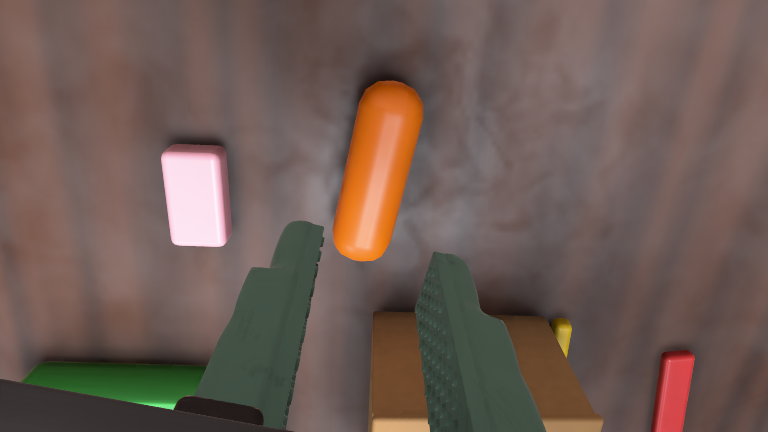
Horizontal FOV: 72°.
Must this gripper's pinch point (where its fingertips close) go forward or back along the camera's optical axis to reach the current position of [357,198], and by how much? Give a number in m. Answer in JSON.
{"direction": "forward", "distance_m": 0.093}

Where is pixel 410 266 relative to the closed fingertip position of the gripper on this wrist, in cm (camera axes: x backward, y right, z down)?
(-14.1, 1.8, 1.3)

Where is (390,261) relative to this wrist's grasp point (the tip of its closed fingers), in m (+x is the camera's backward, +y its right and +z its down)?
(-0.139, 0.007, 0.010)

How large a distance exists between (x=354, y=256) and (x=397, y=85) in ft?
0.275

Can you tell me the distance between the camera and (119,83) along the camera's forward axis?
0.251 m

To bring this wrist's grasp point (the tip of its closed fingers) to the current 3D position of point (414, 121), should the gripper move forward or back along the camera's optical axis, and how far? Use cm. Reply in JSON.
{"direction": "forward", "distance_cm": 8.2}

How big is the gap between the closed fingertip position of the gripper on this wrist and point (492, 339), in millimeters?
48

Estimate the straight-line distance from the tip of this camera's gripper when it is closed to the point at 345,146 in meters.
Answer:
0.124

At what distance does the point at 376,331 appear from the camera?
0.934ft

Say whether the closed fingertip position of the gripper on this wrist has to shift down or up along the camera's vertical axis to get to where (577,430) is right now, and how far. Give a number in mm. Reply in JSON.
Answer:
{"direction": "down", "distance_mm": 79}

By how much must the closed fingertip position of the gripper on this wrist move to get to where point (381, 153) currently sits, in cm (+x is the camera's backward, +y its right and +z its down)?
(-8.4, 0.3, -4.3)

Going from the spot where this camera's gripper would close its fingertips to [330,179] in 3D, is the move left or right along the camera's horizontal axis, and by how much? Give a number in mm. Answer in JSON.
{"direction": "left", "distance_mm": 24}

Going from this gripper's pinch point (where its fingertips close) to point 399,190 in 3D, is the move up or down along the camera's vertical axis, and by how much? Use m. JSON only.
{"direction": "up", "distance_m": 0.027}

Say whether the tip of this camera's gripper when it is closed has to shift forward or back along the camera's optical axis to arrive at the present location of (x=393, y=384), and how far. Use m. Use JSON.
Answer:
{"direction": "forward", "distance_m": 0.095}

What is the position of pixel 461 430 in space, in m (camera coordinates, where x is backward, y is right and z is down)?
(-0.093, 0.014, 0.038)

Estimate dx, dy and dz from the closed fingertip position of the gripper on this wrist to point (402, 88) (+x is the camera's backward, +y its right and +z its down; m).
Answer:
(-0.081, 0.012, -0.071)

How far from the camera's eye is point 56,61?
0.247m

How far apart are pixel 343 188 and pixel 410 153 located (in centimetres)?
3.6

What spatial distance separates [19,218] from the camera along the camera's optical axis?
27.8 cm

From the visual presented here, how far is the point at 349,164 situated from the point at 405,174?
26 millimetres
